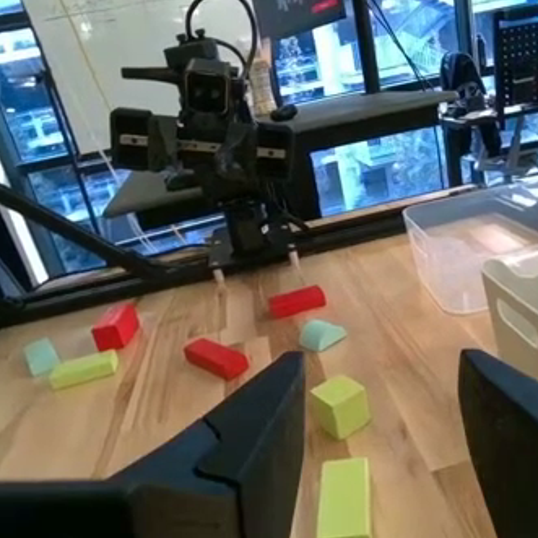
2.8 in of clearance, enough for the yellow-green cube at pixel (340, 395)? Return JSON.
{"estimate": true}
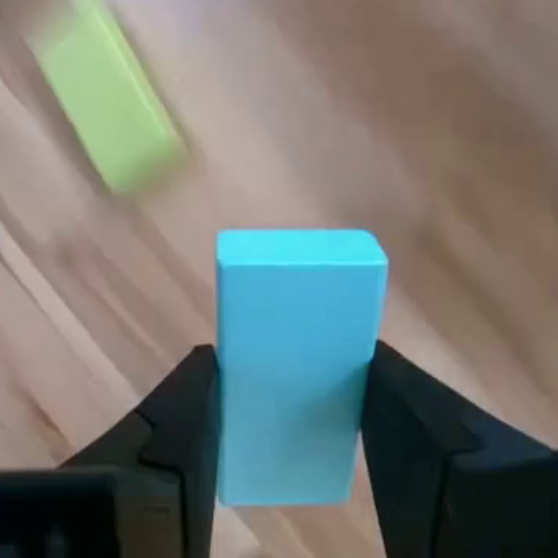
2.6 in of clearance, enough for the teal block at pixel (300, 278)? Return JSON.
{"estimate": true}
